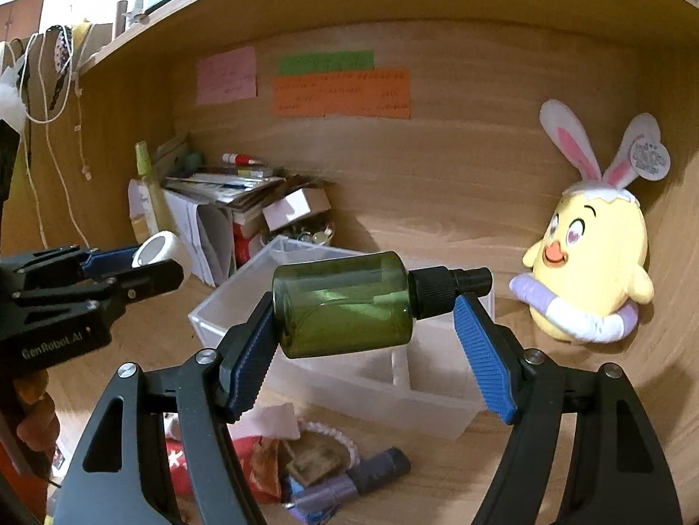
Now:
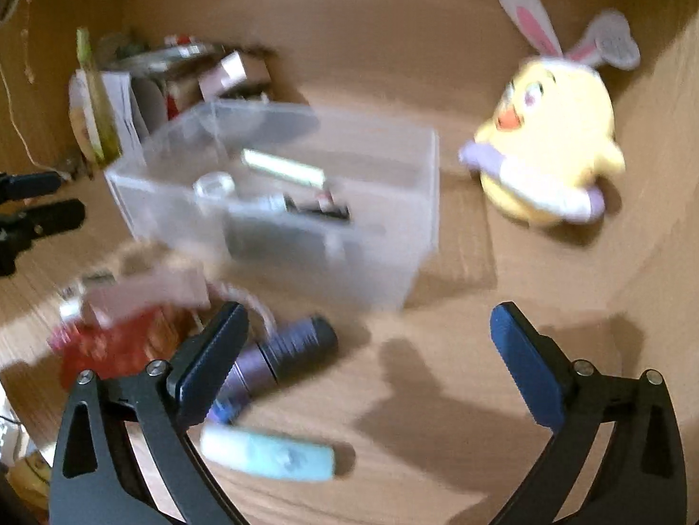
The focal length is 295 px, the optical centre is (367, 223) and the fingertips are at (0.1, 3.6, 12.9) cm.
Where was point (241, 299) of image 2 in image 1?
[327, 432]
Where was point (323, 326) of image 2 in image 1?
[399, 456]
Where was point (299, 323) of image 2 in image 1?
[379, 455]
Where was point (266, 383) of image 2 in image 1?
[353, 498]
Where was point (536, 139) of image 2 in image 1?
[578, 275]
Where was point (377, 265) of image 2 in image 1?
[446, 411]
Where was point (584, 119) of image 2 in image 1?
[619, 250]
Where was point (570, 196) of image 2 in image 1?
[605, 324]
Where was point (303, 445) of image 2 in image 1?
out of view
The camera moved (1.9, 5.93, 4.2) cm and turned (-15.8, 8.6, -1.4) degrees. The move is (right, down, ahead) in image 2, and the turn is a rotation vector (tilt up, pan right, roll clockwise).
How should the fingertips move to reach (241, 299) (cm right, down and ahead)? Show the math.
Same point in image 1: (327, 432)
Lens distortion: too large to triangulate
Depth by eye ~ 18.0 cm
Right of the camera ~ -8.4 cm
Down from the camera ~ 5.1 cm
From the fingertips = (right, down, depth) - fingertips = (-8.4, 5.1, 18.0) - (0.1, 3.6, 12.9) = (-8.5, 1.5, 5.1) cm
Between the fingers? no
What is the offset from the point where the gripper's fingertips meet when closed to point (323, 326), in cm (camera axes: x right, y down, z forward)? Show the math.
Same point in image 1: (399, 456)
Lens distortion: too large to triangulate
Depth by eye ~ 16.2 cm
Right of the camera ~ -2.5 cm
Down from the camera ~ 5.9 cm
From the fingertips = (right, down, depth) - fingertips = (-2.5, 5.9, 16.2) - (0.1, 3.6, 12.9) = (-2.6, 2.3, 3.3) cm
Between the fingers? no
